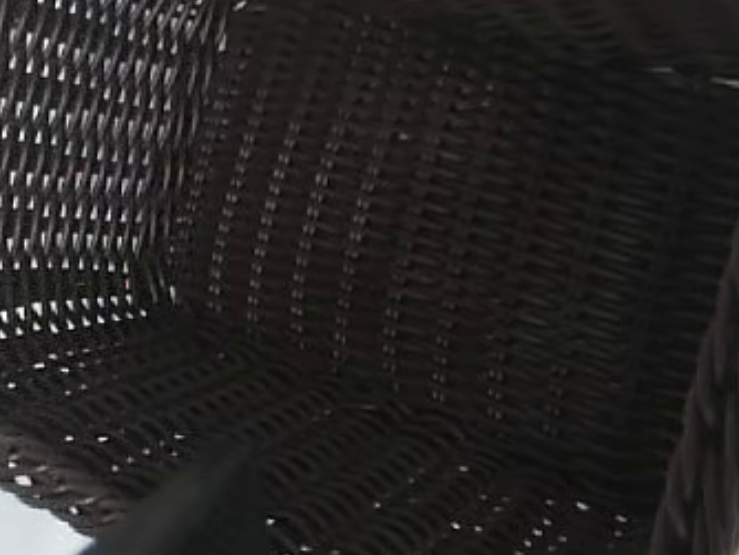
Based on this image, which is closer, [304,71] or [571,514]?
[571,514]

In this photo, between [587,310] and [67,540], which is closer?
[587,310]

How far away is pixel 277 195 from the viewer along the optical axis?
411 millimetres

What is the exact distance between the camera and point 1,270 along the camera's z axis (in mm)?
406

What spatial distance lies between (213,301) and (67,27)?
0.11 meters

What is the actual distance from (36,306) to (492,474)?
0.570ft

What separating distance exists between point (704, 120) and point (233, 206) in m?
0.18

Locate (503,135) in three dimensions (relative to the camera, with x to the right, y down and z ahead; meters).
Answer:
(0.043, -0.046, 0.363)

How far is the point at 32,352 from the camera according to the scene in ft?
1.30

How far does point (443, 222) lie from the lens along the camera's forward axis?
37.0cm

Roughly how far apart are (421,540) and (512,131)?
5.27 inches

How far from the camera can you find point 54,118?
40.8 cm

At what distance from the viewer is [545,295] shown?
0.35 m

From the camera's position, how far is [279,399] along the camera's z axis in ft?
1.24

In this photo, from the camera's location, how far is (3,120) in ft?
1.30

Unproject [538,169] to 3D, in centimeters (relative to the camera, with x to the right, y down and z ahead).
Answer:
(5.3, -3.4, 35.3)

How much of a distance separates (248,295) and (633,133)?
0.15 m

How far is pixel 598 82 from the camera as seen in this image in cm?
34.7

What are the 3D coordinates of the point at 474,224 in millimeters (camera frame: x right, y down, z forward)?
(34, -17, 364)

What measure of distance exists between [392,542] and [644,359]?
0.09 meters
